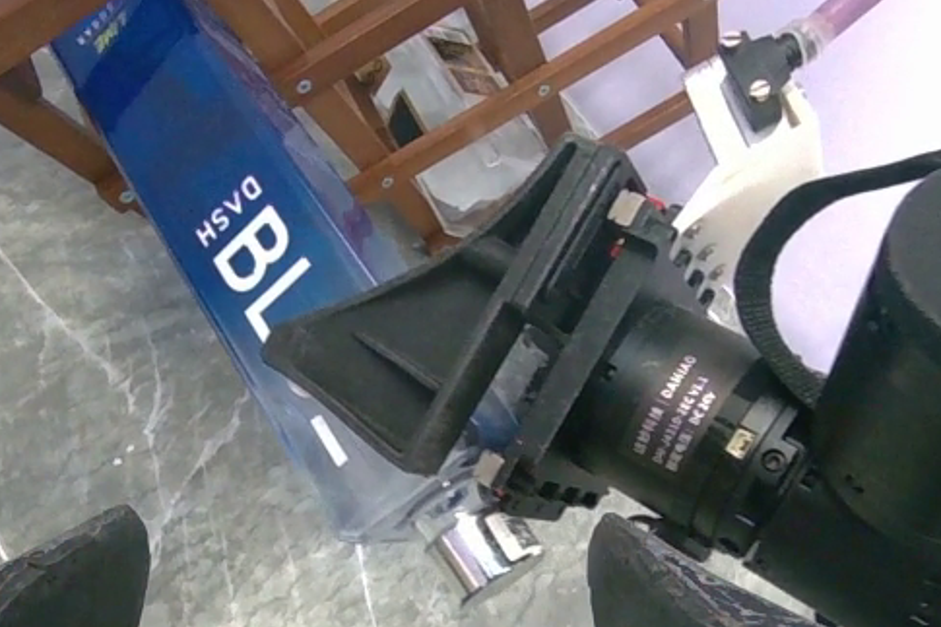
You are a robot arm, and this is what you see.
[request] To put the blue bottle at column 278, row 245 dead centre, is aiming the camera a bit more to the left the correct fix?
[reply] Yes.
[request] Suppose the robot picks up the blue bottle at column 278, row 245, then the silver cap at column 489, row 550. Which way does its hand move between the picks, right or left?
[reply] Right.
